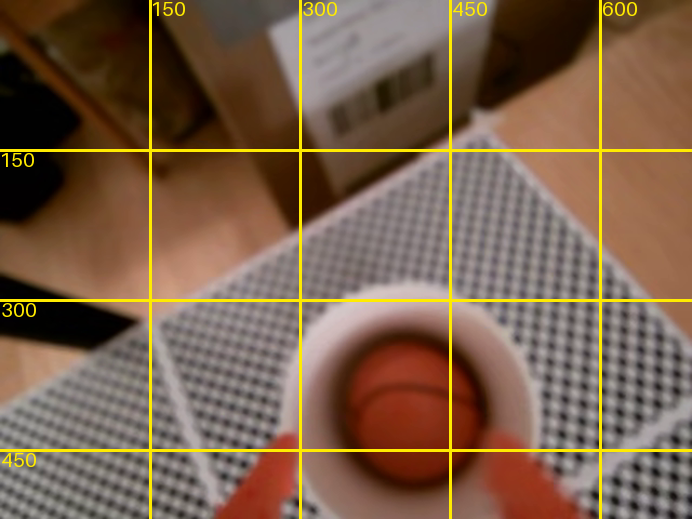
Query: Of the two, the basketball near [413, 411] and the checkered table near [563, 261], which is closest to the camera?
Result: basketball
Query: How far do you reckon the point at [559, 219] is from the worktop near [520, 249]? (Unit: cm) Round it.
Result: 3
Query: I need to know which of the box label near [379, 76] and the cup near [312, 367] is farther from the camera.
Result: box label
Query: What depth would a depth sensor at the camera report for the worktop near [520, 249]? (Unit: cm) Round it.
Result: 25
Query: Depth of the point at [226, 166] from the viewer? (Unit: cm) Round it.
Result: 101
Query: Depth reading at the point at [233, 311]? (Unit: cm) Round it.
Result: 27
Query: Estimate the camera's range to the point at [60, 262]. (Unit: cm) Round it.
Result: 98
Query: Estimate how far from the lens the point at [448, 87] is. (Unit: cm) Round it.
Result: 44
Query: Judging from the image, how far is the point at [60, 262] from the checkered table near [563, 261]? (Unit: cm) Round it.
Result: 115
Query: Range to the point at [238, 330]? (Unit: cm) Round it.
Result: 26
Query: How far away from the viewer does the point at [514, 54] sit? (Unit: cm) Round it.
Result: 45
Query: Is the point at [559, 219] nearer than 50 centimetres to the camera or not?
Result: Yep
